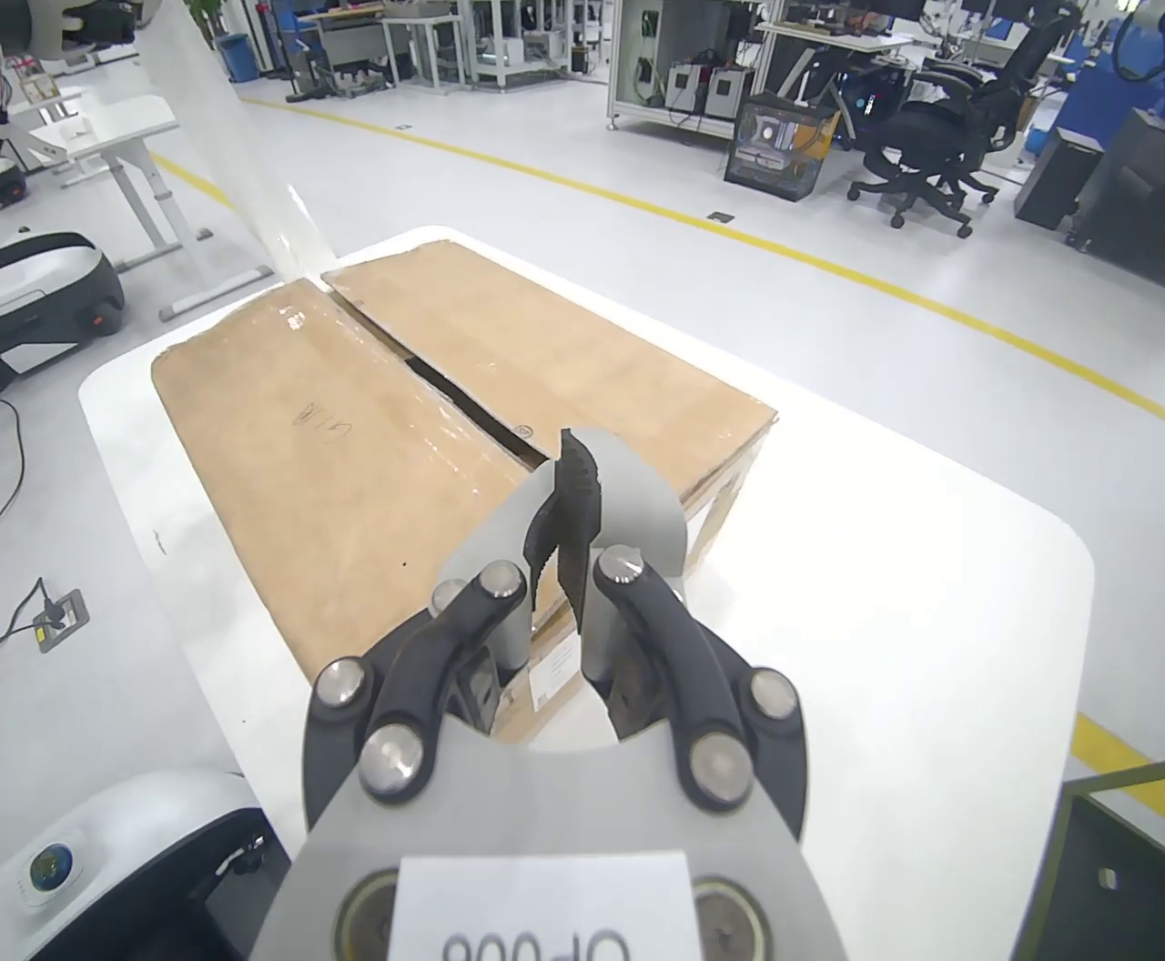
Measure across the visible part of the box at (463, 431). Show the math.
Real span ≈ 25.4 cm
Endpoints: (215, 506), (688, 365)
Apparent span = sqrt((688 - 215)^2 + (506 - 365)^2) = 494 px
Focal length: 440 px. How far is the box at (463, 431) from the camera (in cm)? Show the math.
Depth = focal length * real span / apparent span = 440 * 25.4 / 494 = 22.6 cm
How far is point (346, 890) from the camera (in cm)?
4.7
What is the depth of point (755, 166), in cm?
240.1
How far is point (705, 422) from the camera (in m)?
0.22
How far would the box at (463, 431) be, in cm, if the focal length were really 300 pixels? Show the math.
Depth = focal length * real span / apparent span = 300 * 25.4 / 494 = 15.4 cm
